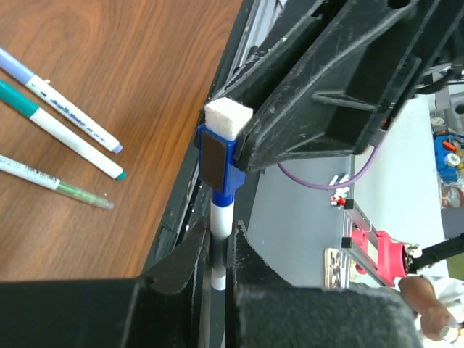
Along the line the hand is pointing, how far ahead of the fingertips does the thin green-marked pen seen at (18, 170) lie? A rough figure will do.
approx. 7 centimetres
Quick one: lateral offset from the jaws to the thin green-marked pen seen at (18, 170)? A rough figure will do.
left by 16 centimetres
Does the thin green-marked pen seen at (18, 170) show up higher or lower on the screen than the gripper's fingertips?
higher
